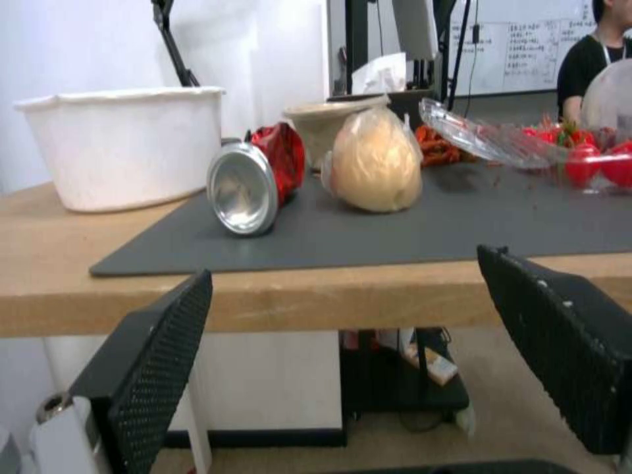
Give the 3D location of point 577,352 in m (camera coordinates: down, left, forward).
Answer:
(0.019, -0.061, 0.074)

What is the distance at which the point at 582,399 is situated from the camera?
0.242ft

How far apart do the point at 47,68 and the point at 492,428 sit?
154.4 cm

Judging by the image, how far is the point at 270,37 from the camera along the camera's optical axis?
742mm

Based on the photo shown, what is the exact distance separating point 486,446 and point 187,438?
3.267 ft

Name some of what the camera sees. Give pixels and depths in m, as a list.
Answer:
- can (253, 180): 0.232 m

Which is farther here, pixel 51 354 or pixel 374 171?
pixel 51 354

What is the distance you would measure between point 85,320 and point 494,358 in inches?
59.42

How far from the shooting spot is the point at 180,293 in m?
0.098

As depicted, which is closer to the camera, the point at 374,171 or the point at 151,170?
the point at 374,171

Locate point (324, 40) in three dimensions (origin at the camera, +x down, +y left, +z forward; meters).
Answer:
(-0.346, -0.023, 0.736)

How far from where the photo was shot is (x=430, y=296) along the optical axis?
0.174 metres

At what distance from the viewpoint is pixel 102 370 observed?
2.87 inches

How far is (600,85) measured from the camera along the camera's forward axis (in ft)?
1.599

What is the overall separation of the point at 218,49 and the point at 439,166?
60.7 centimetres

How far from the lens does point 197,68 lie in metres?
0.799

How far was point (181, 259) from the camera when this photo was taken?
22.2cm

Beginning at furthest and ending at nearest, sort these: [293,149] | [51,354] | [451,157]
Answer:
[51,354], [451,157], [293,149]
